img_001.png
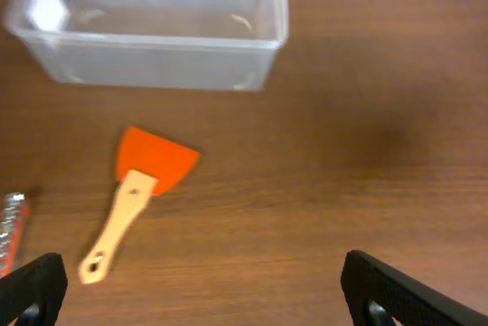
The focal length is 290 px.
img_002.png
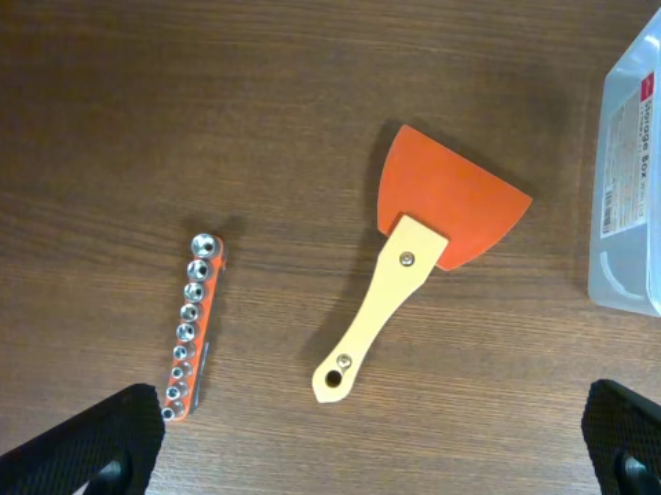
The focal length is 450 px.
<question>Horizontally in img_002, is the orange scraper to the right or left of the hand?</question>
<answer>right</answer>
